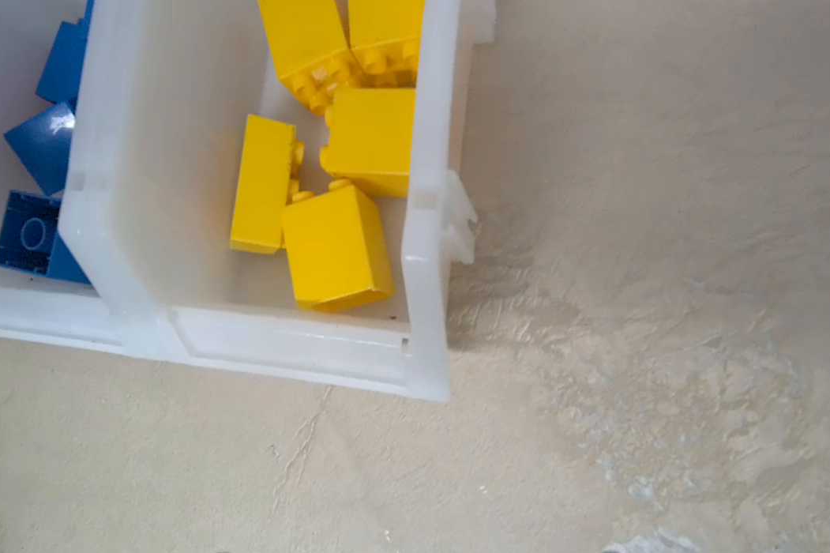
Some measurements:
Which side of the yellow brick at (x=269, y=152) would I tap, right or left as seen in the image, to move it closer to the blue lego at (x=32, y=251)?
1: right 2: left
1

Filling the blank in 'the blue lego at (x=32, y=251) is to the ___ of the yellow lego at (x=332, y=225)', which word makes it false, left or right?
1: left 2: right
2

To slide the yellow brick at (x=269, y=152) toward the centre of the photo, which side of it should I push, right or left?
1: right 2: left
2

